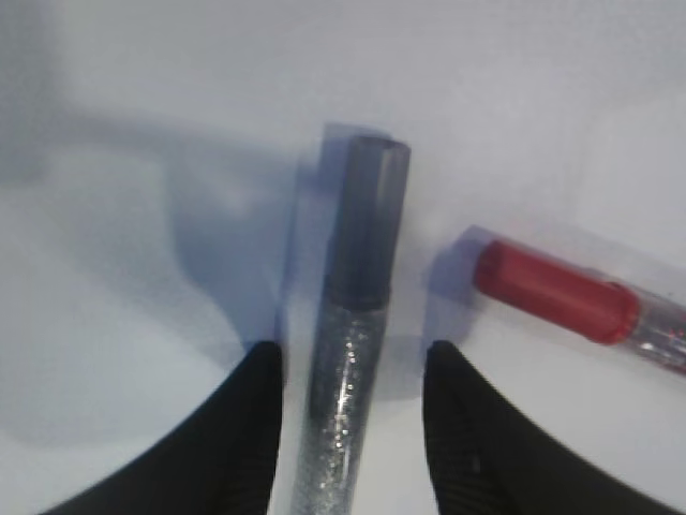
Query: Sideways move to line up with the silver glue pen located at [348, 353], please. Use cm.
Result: left by 0.1
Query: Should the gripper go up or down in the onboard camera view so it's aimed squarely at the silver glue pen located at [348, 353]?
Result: up
